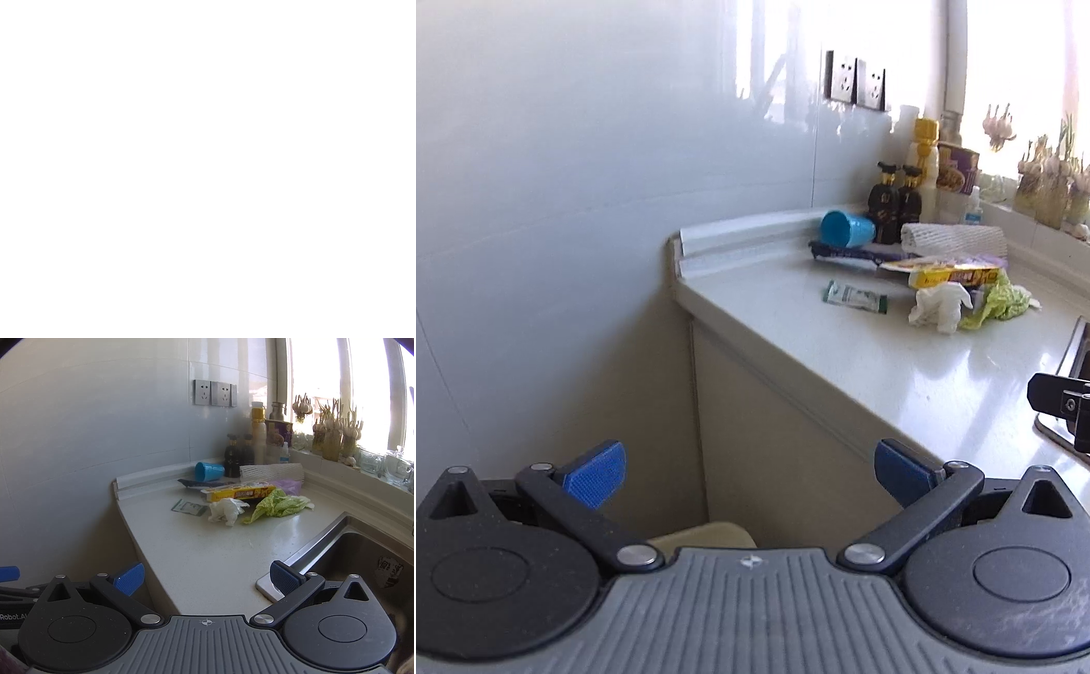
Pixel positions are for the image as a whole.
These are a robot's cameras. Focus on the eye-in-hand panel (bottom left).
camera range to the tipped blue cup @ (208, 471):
22.9 inches
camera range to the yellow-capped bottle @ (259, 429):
24.0 inches
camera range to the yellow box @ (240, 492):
15.7 inches
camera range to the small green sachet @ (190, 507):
18.1 inches
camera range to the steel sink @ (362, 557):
14.7 inches
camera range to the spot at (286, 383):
24.2 inches
